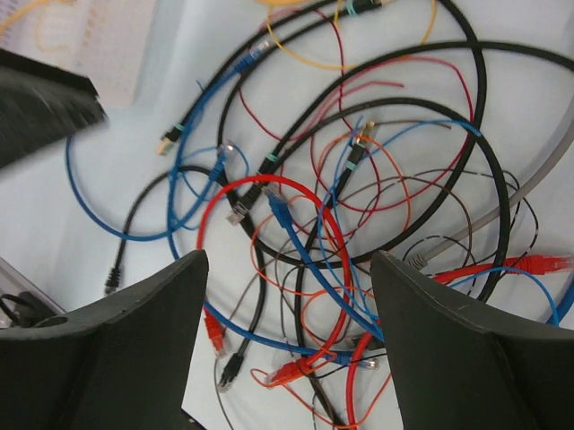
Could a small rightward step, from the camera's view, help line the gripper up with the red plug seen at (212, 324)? No.
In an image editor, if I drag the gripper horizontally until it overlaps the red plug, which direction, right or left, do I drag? Left.
